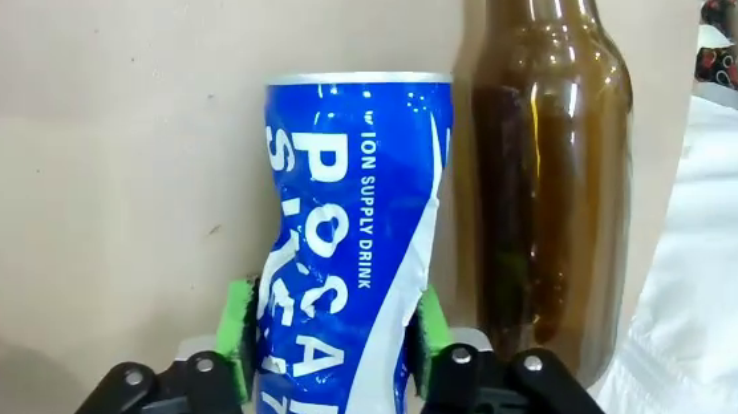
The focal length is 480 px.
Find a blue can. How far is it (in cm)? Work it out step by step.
Position in the image: (356, 139)
Edge pixels: (267, 261), (428, 267)
Span in the image = √((428 - 267)² + (267 - 261)²) = 161 px
Physical span ≈ 3.8 cm
Distance = focal length · physical span / span in the image = 480 · 3.8 / 161 = 11.3 cm
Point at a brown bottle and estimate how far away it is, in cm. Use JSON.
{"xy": [551, 82], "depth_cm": 12.1}
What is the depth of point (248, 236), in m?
0.158
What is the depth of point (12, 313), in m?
0.148
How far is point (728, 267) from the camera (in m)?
0.167
